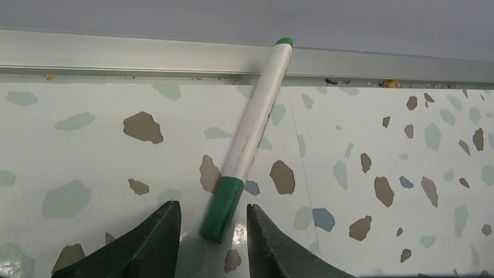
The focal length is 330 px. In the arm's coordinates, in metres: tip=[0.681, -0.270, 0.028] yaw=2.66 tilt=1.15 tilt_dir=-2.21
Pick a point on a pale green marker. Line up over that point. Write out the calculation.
Pale green marker: at (229, 189)
Where the gripper would land: (207, 212)
Gap right in the image: about 0.010 m
Gap up in the image: about 0.012 m
Image right, in the arm's axes = (cos(yaw), sin(yaw)) = (cos(2.66), sin(2.66)) = (-0.886, 0.463)
Image up, in the arm's axes = (-sin(yaw), cos(yaw)) = (-0.463, -0.886)
Move = gap right * image right + gap up * image up = 0.010 * (-0.886, 0.463) + 0.012 * (-0.463, -0.886) = (-0.014, -0.006) m
New position = tip + move = (0.681, -0.270) + (-0.014, -0.006) = (0.667, -0.276) m
Distance to move = sqrt((-0.014)^2 + (-0.006)^2) = 0.015 m
Already lined up (within 0.02 m)? 0.015 < 0.02, so yes
